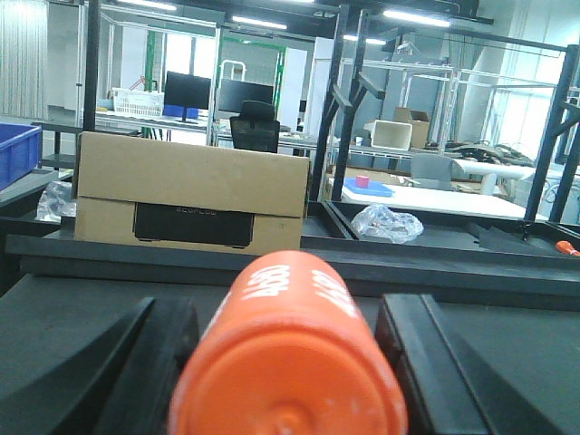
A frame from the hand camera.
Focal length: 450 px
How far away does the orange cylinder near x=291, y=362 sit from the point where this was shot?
~0.081 metres
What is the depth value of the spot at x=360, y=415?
~0.078 metres
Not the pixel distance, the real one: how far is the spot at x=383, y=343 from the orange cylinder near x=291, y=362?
~0.024 metres
